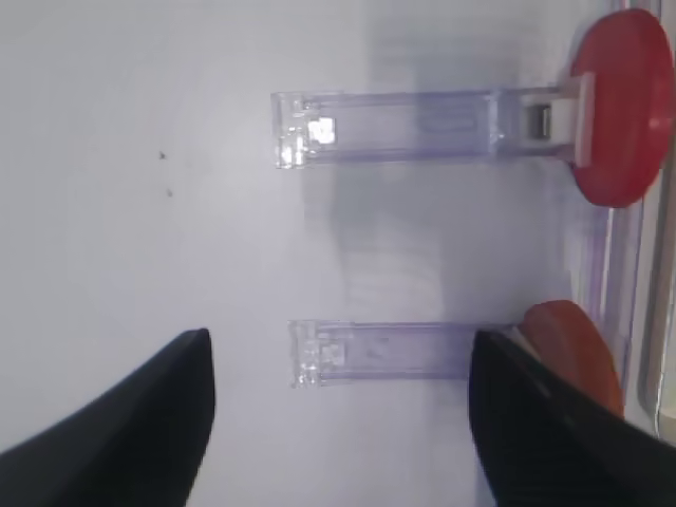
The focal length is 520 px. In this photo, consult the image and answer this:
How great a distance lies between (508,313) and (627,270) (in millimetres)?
68

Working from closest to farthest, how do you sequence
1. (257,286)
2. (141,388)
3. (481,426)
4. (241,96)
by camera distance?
(141,388)
(481,426)
(241,96)
(257,286)

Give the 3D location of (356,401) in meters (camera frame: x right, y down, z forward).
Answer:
(0.010, 0.102, 0.309)

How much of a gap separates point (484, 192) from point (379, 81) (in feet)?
0.27

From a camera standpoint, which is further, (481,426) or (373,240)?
(373,240)

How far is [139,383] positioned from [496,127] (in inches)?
9.02

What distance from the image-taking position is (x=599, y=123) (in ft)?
0.71

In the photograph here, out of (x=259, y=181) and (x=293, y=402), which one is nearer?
(x=259, y=181)

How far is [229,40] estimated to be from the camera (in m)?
0.27

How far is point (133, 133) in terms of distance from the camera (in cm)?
27.7

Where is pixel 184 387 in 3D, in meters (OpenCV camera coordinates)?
(-0.030, 0.030, 0.101)

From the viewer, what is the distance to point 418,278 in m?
0.29

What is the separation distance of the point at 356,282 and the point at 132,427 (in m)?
0.22

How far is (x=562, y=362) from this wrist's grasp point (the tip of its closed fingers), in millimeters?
143

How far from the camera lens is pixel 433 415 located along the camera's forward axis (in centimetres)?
30.9

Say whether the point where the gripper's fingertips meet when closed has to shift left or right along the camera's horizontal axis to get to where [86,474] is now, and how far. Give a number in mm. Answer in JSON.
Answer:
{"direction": "left", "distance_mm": 33}

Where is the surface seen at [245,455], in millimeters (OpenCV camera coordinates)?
(-58, 138, 320)

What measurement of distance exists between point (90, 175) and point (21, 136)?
0.04 m

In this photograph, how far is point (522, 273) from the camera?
28.9 cm

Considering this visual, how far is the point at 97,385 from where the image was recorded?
1.023 ft

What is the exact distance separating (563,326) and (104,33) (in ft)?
0.86

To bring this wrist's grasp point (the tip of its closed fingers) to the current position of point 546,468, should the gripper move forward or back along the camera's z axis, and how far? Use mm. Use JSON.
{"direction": "back", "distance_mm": 38}

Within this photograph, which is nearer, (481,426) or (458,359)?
(481,426)

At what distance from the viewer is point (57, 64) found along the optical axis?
270 millimetres

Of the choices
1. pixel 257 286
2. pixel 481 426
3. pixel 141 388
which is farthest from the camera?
pixel 257 286

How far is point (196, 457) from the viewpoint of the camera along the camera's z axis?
11.1 centimetres

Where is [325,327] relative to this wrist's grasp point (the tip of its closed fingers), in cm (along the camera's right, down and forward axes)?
(-0.9, 2.8, 17.8)
